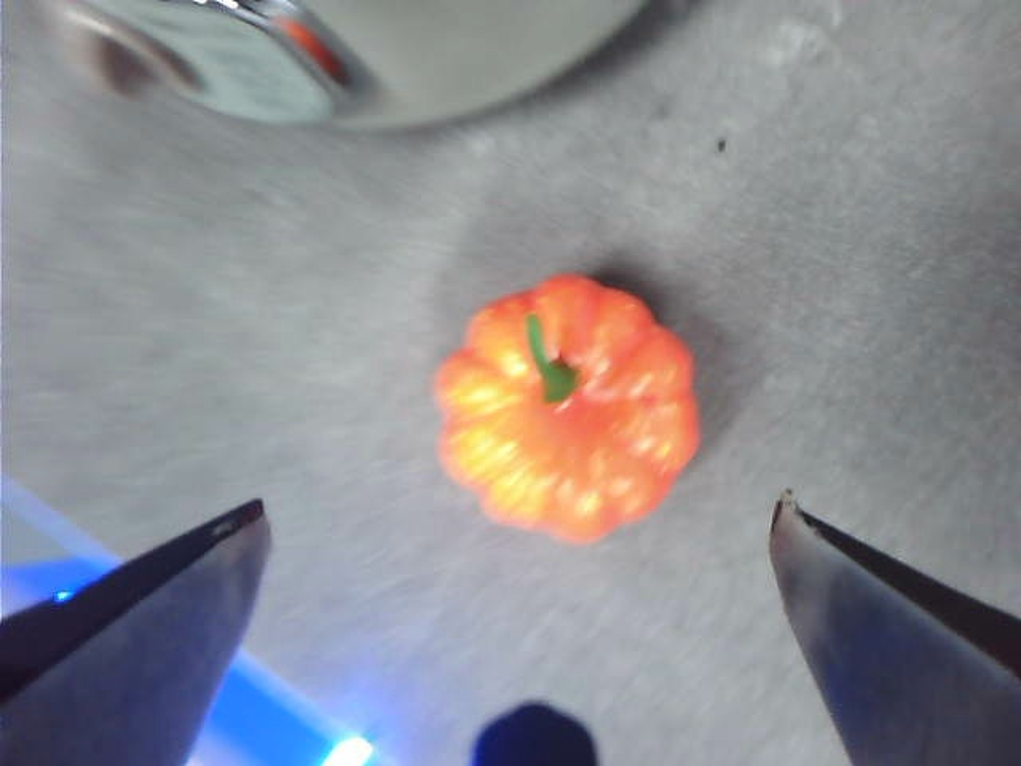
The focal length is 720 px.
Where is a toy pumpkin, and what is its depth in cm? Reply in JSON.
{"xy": [567, 407], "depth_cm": 21.7}
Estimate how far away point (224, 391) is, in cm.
28.2
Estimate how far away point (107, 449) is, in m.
0.29
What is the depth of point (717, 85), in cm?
25.8
